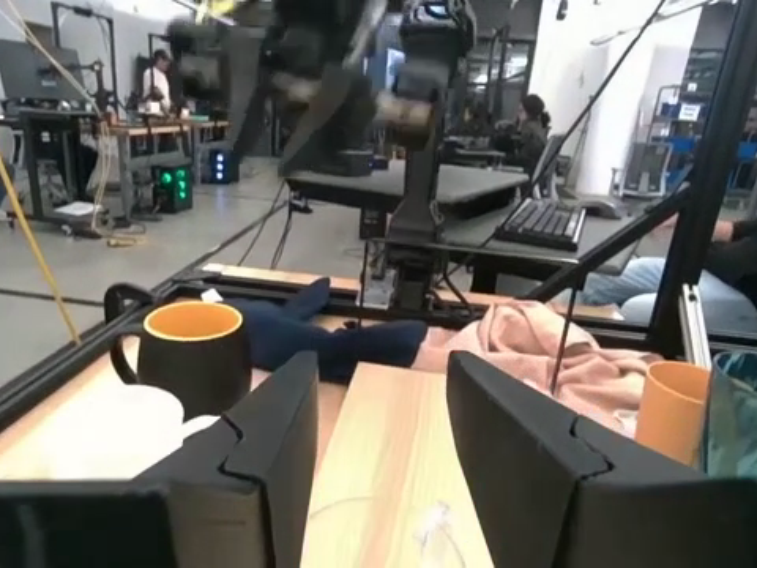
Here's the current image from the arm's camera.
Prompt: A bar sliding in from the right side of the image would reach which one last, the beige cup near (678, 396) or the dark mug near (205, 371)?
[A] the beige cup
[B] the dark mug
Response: [B] the dark mug

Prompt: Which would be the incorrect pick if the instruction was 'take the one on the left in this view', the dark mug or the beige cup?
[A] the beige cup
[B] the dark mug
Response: [A] the beige cup

